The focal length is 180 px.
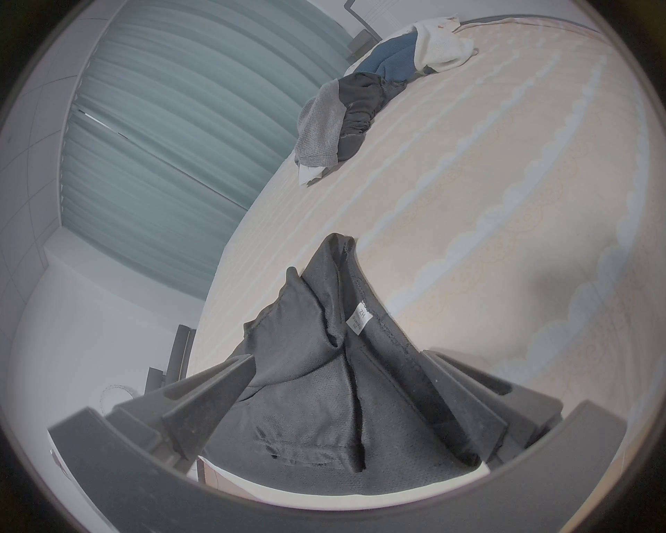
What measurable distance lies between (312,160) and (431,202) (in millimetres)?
251

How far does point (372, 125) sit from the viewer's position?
0.30 meters

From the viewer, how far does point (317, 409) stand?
11.7 cm

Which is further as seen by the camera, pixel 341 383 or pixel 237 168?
pixel 237 168

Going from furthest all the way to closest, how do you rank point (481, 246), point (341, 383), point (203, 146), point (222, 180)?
point (222, 180)
point (203, 146)
point (341, 383)
point (481, 246)

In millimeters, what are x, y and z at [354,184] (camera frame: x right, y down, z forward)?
(31, -117, 241)

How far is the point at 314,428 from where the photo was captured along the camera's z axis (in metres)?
0.11

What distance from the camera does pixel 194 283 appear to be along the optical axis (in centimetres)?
200.2

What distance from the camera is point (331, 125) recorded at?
27.0 cm

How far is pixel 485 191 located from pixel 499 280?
0.07m

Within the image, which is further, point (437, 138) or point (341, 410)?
point (437, 138)

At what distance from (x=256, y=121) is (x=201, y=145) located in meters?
0.50

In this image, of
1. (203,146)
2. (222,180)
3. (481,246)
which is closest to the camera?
(481,246)

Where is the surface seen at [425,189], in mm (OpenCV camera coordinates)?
(84, -70, 146)

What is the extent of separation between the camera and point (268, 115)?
107.5cm

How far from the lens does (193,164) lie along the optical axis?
1162 millimetres

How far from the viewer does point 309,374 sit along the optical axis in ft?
0.46

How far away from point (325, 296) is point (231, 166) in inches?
64.77

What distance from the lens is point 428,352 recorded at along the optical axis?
0.290 feet

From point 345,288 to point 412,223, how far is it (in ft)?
0.27

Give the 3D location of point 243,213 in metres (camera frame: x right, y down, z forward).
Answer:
(-0.853, -0.507, 1.580)

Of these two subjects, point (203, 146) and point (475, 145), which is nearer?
point (475, 145)

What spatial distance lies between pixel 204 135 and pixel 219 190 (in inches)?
19.53
